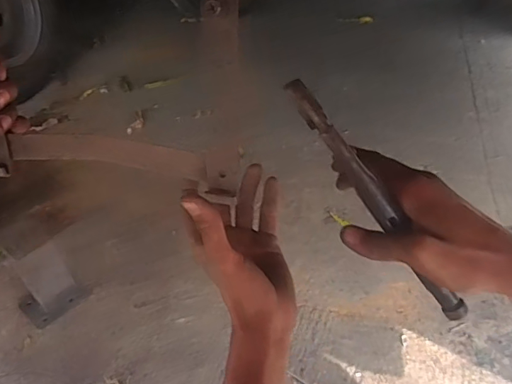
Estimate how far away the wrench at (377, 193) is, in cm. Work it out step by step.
Opposite edges: (289, 81), (463, 318)
Real span across the line of sight ≈ 21.2 cm
Span in the image = √((463 − 289)² + (318 − 81)²) = 294 px
Focal length ≈ 450 px
Distance = focal length × real span / span in the image = 450 × 21.2 / 294 = 32.4 cm
